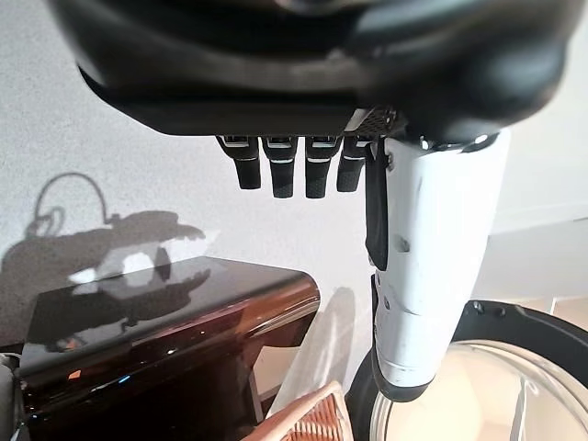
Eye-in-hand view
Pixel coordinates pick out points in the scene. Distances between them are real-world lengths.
The distance of point [207, 376] from point [271, 301] is about 9.4 centimeters.
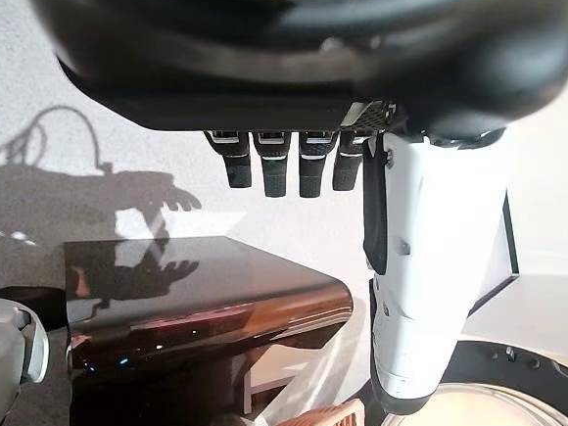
The distance of point [401, 425] from point [79, 227] is about 59.9 centimeters.
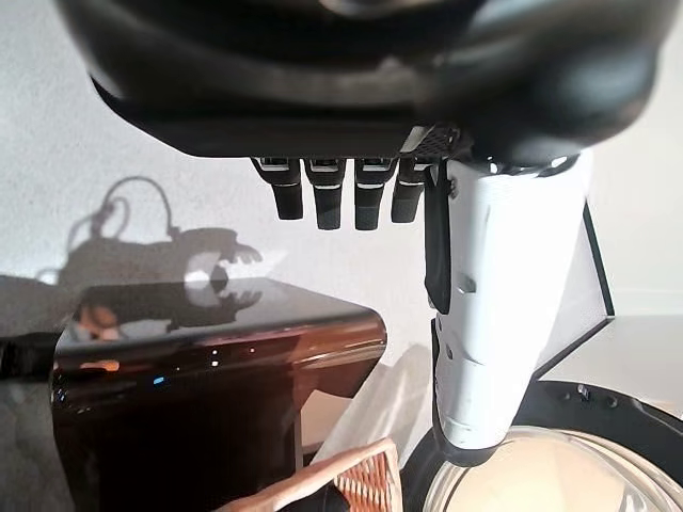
The distance of point [589, 302] from point [197, 248] is about 152.7 centimeters.
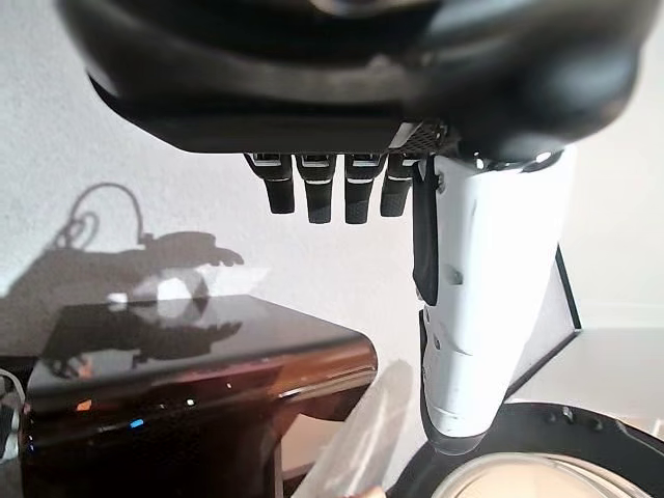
The distance of point [308, 332] from point [357, 267] is about 47.4 centimeters.
